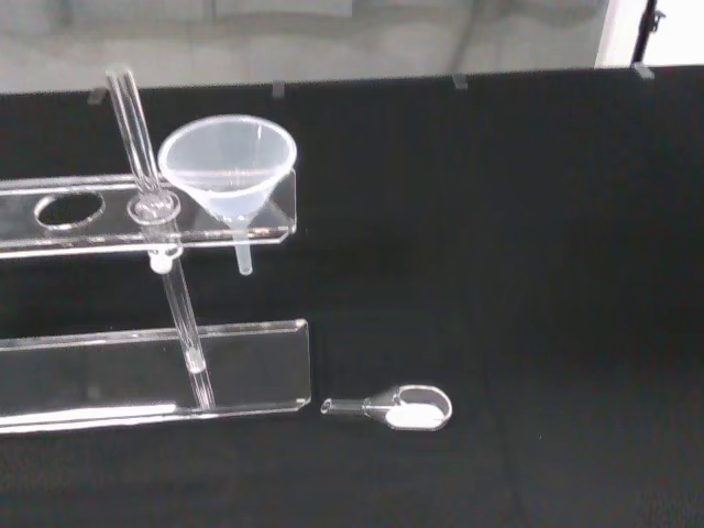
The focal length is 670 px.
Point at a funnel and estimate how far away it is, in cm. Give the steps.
Location: (226, 160)
Opposite edges: (204, 208), (291, 139)
Size in pixels = sqrt((291 - 204)^2 + (208 - 139)^2) = 111 px
Real size: about 7.6 cm
Distance from the camera = focal length * real size / size in pixels = 670 * 7.6 / 111 = 45.9 cm
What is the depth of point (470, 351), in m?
0.608
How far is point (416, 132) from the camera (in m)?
0.894
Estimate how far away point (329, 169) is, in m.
0.828
